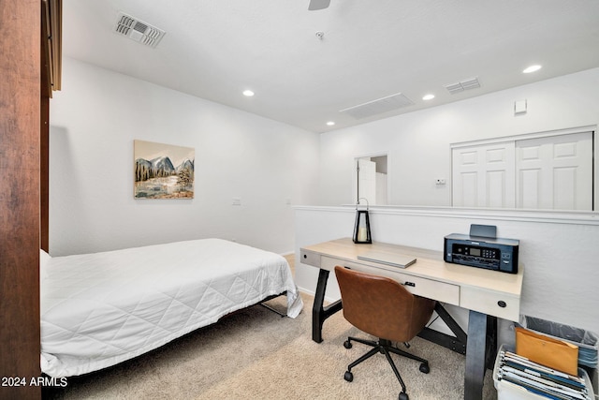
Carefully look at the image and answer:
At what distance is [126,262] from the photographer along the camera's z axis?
212 cm

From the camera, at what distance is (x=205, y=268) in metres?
2.01

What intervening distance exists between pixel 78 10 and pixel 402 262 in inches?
123

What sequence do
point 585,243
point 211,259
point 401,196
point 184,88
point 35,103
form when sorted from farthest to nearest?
point 401,196 > point 184,88 > point 211,259 > point 585,243 > point 35,103

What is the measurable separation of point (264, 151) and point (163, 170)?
1812 mm

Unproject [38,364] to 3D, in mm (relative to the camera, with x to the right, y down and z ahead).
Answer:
(-1192, 753, 1147)

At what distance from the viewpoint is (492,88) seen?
11.0ft

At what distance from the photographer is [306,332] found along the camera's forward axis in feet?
7.07

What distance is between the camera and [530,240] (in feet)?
5.44

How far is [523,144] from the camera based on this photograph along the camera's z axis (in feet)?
11.1

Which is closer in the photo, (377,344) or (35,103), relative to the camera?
(35,103)

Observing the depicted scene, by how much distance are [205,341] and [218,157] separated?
274 cm

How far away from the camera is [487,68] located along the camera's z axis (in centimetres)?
287

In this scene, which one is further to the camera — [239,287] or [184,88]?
[184,88]

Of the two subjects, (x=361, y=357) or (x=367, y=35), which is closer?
(x=361, y=357)

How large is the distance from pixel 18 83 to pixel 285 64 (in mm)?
2261

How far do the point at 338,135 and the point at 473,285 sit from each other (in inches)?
179

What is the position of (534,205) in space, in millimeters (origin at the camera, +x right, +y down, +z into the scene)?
(3062, 73, 3266)

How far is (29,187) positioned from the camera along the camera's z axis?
3.59 ft

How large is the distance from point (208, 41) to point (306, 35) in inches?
36.7

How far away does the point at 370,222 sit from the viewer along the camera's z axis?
7.96ft

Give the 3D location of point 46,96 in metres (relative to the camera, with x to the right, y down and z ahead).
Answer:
(-2.30, -0.93, 2.28)

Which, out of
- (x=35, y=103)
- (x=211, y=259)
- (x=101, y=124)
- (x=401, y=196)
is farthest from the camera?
(x=401, y=196)
